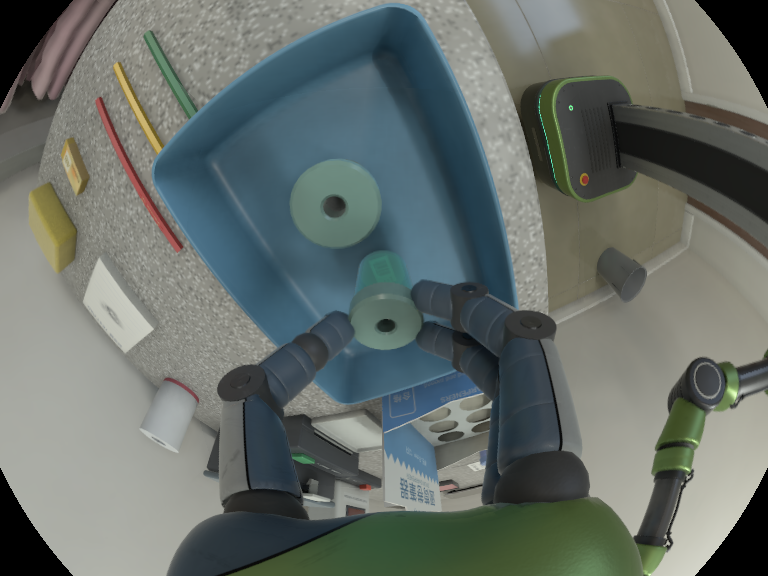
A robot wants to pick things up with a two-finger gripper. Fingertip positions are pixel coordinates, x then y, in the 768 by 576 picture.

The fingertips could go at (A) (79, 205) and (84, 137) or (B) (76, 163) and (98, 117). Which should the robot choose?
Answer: A

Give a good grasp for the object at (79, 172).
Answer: [[73, 194], [83, 134]]

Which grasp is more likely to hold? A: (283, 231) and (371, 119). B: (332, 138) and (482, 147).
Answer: A

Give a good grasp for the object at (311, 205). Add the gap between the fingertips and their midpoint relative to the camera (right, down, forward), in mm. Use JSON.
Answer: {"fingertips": [[288, 170], [393, 216]], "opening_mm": 59, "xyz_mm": [-21, -48, 120]}

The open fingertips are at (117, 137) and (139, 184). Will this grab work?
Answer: No

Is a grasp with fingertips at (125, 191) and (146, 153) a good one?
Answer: Yes

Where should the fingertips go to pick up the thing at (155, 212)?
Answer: [[125, 177], [138, 156]]

